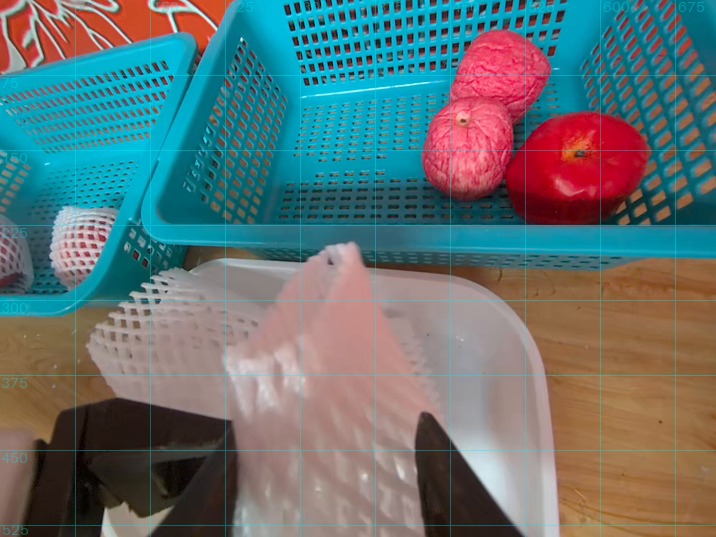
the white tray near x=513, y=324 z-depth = 17.5 centimetres.
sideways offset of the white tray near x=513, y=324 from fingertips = Right by 9.3 centimetres.
